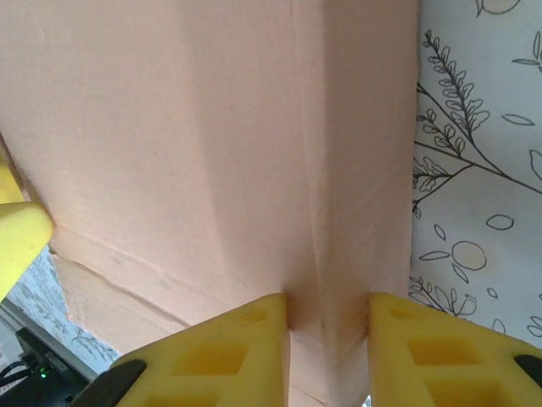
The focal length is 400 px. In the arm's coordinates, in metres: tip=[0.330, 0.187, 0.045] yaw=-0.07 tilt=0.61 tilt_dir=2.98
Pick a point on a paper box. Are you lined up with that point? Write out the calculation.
Paper box: pixel (202, 102)
Where the gripper would land if lowered straight down: (328, 312)
Error right in the picture: about -0.027 m
Error up in the picture: about 0.047 m
Picture right, in the arm's axes = (cos(yaw), sin(yaw)) = (cos(-0.07), sin(-0.07)) = (0.998, -0.070)
Picture up, in the arm's axes = (-sin(yaw), cos(yaw)) = (0.070, 0.998)
Move = error right * picture right + error up * picture up = -0.027 * (0.998, -0.070) + 0.047 * (0.070, 0.998) = (-0.024, 0.049) m
Target = tip + move = (0.330, 0.187) + (-0.024, 0.049) = (0.306, 0.236) m
Length of the move = sqrt((-0.024)^2 + 0.049^2) = 0.055 m
Lined up (within 0.02 m)? 0.055 >= 0.02, so no
